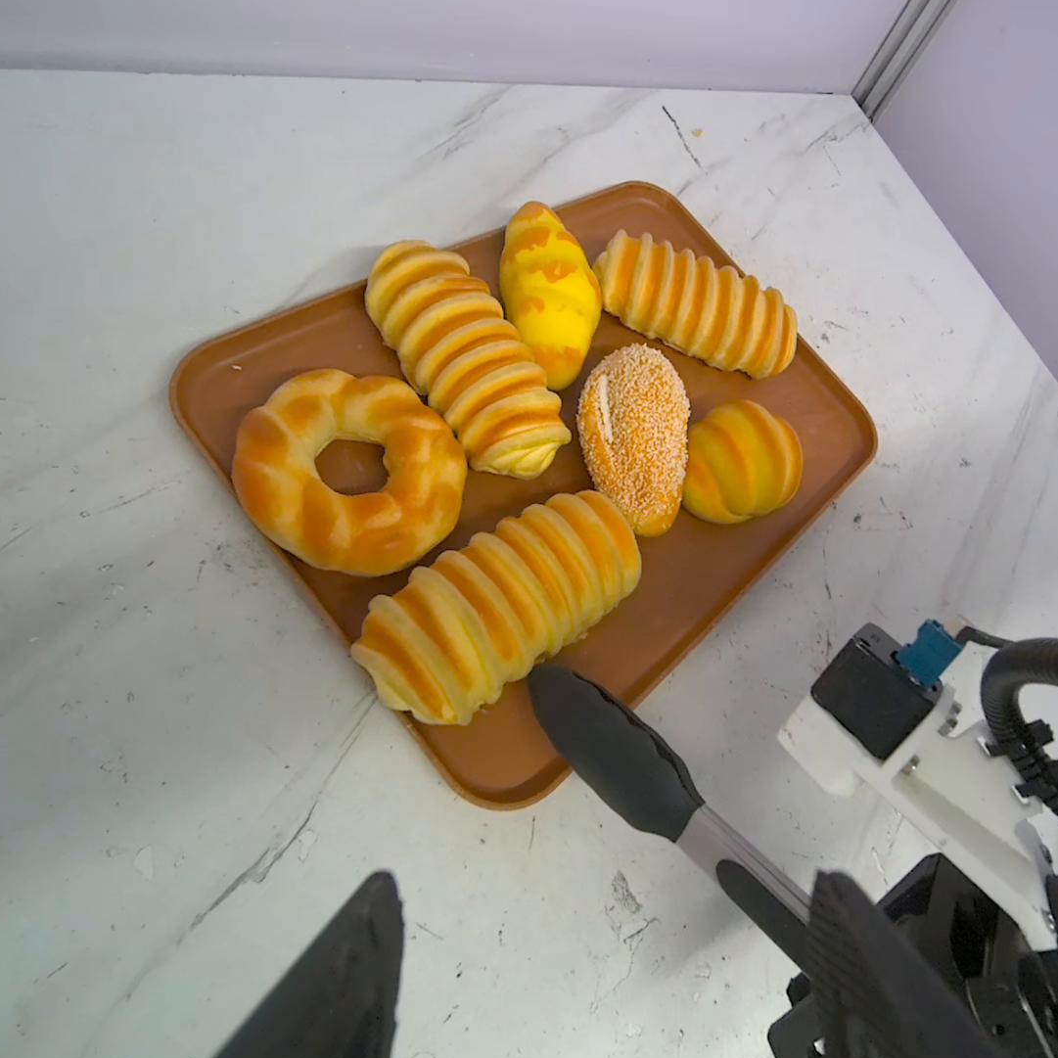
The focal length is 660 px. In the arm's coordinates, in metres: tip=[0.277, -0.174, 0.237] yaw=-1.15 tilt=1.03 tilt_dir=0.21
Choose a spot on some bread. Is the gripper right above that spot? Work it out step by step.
Bread: pixel (507, 601)
Spot straight below the gripper: (431, 941)
Offset right in the picture ~ 0.011 m
Offset up in the picture ~ 0.123 m
Picture right, in the arm's axes = (cos(yaw), sin(yaw)) = (cos(-1.15), sin(-1.15)) = (0.408, -0.913)
Picture up, in the arm's axes = (-sin(yaw), cos(yaw)) = (0.913, 0.408)
Move = offset right * picture right + offset up * picture up = 0.011 * (0.408, -0.913) + 0.123 * (0.913, 0.408) = (0.117, 0.040) m
Target = tip + move = (0.277, -0.174) + (0.117, 0.040) = (0.394, -0.134) m
Length of the move = sqrt(0.117**2 + 0.040**2) = 0.124 m
Lined up (within 0.02 m)? 0.124 >= 0.02, so no
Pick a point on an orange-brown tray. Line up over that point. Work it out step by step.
Orange-brown tray: pixel (493, 756)
Spot straight below the gripper: (431, 941)
Offset right in the picture ~ 0.018 m
Offset up in the picture ~ 0.071 m
Picture right, in the arm's axes = (cos(yaw), sin(yaw)) = (cos(-1.15), sin(-1.15)) = (0.408, -0.913)
Picture up, in the arm's axes = (-sin(yaw), cos(yaw)) = (0.913, 0.408)
Move = offset right * picture right + offset up * picture up = 0.018 * (0.408, -0.913) + 0.071 * (0.913, 0.408) = (0.072, 0.013) m
Target = tip + move = (0.277, -0.174) + (0.072, 0.013) = (0.349, -0.161) m
Length of the move = sqrt(0.072**2 + 0.013**2) = 0.073 m
Already lined up (within 0.02 m)? 0.073 >= 0.02, so no
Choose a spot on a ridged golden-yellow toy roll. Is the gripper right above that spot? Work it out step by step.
Ridged golden-yellow toy roll: pixel (676, 299)
Spot straight below the gripper: (431, 941)
Offset right in the picture ~ 0.105 m
Offset up in the picture ~ 0.338 m
Picture right, in the arm's axes = (cos(yaw), sin(yaw)) = (cos(-1.15), sin(-1.15)) = (0.408, -0.913)
Picture up, in the arm's axes = (-sin(yaw), cos(yaw)) = (0.913, 0.408)
Move = offset right * picture right + offset up * picture up = 0.105 * (0.408, -0.913) + 0.338 * (0.913, 0.408) = (0.351, 0.042) m
Target = tip + move = (0.277, -0.174) + (0.351, 0.042) = (0.628, -0.132) m
Length of the move = sqrt(0.351**2 + 0.042**2) = 0.354 m
Lined up (within 0.02 m)? 0.354 >= 0.02, so no
